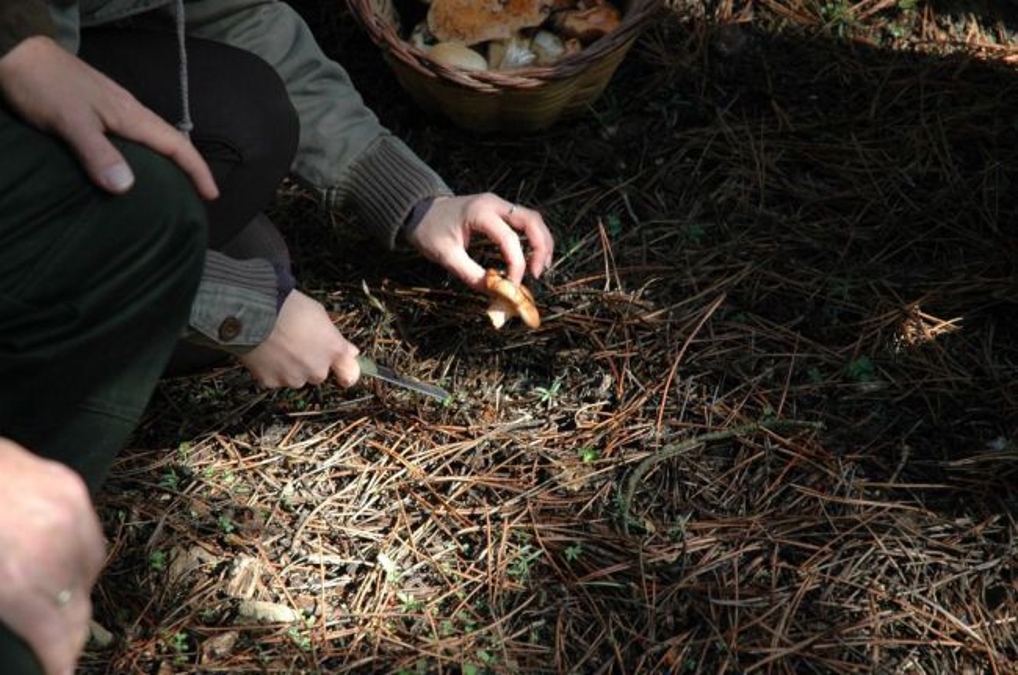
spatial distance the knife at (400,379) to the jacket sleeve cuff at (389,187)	18 centimetres
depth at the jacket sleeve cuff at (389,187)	144 centimetres
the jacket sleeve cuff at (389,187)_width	8 centimetres
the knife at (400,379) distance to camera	145 centimetres
